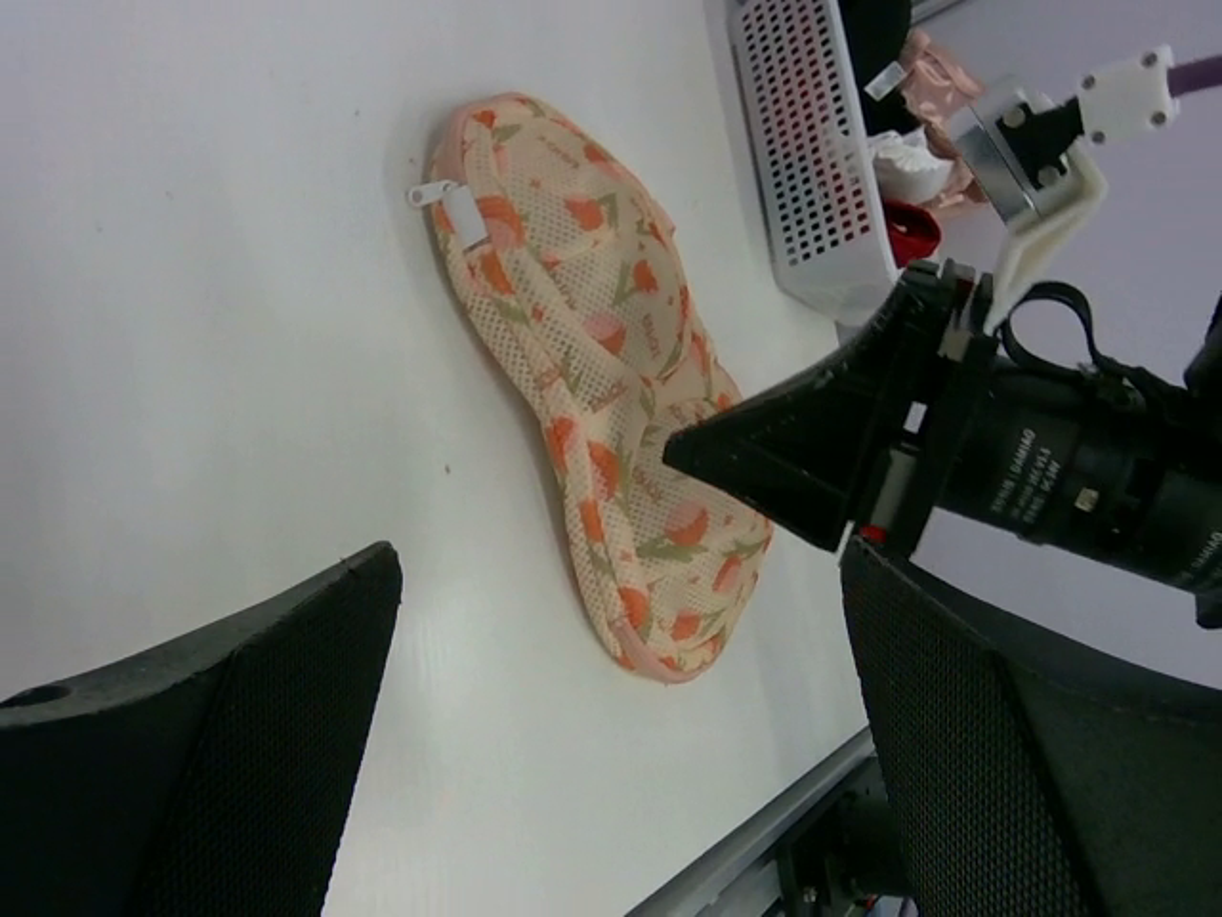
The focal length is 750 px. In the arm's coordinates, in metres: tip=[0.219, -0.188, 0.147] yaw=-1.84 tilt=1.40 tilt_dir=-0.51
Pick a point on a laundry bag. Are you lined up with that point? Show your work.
Laundry bag: at (594, 365)
Going straight down, the gripper lands at: (241, 629)
Offset right in the picture ≈ 0.110 m
Offset up in the picture ≈ 0.125 m
Picture right, in the arm's axes = (cos(yaw), sin(yaw)) = (cos(-1.84), sin(-1.84)) = (-0.266, -0.964)
Picture up, in the arm's axes = (-sin(yaw), cos(yaw)) = (0.964, -0.266)
Move = offset right · picture right + offset up · picture up = 0.110 · (-0.266, -0.964) + 0.125 · (0.964, -0.266) = (0.091, -0.139) m
New position = tip + move = (0.219, -0.188) + (0.091, -0.139) = (0.310, -0.327) m
Length of the move = √(0.091² + (-0.139)²) = 0.166 m
Lined up (within 0.02 m)? 0.166 ≥ 0.02, so no
